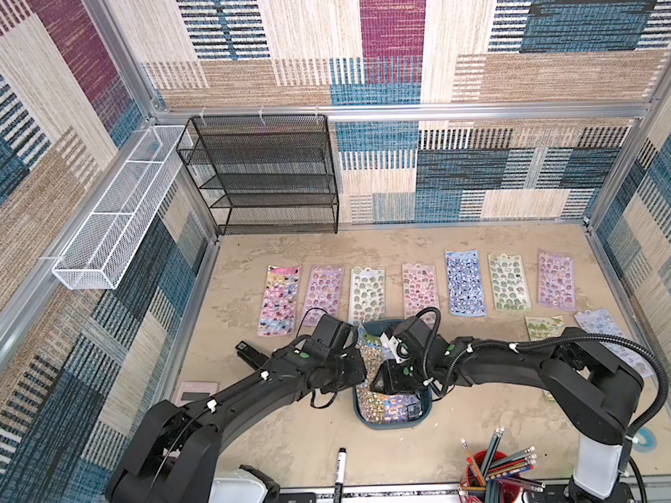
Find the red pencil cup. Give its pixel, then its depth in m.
(490, 483), 0.725 m
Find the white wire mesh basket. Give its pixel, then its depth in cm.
(104, 247), 72.8 cm
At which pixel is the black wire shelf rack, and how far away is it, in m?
(252, 174), 1.121 m
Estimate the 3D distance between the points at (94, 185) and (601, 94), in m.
1.126
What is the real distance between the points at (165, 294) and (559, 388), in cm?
93.8
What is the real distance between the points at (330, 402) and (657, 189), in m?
0.919
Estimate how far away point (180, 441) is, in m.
0.435
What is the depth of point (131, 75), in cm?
85.3
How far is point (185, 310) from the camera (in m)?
1.104
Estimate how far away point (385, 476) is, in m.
0.798
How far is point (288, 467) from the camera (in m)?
0.809
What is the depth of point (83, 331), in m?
0.737
